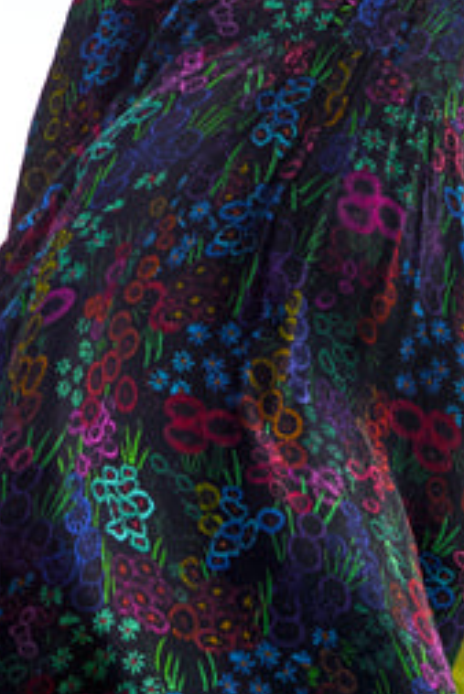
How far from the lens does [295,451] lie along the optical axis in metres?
2.22

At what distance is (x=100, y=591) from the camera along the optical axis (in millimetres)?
2045

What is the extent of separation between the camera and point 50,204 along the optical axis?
243cm

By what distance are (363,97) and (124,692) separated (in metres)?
0.90

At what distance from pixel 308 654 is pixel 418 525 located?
369mm

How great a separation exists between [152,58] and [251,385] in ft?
1.94

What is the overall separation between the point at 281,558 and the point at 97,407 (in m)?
0.29

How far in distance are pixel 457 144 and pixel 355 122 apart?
23 cm

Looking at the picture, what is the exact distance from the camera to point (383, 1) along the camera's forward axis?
2.47 m

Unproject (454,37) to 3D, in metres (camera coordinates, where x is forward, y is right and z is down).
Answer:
(2.56, 0.33, -0.46)

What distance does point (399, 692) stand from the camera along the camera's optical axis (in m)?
2.16

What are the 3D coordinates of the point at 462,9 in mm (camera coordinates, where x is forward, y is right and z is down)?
(2574, 345, -502)

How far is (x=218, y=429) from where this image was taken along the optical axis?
221cm

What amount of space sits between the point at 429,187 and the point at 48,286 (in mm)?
605

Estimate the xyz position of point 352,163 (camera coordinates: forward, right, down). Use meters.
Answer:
(2.41, 0.17, -0.25)

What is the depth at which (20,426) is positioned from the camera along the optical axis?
2149 mm

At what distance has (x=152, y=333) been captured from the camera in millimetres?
2217

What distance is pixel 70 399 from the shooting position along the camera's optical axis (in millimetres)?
2135
